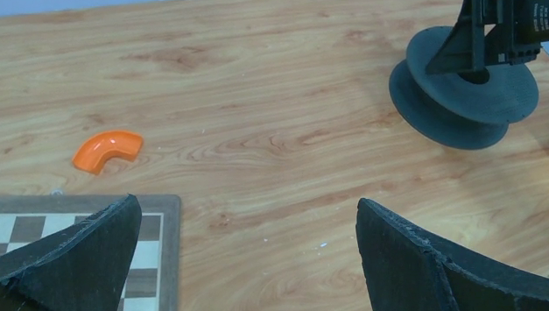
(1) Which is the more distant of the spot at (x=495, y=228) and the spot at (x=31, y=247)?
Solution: spot at (x=495, y=228)
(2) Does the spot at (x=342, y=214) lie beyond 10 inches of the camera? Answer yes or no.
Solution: yes
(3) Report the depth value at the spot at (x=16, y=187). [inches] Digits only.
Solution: 16.8
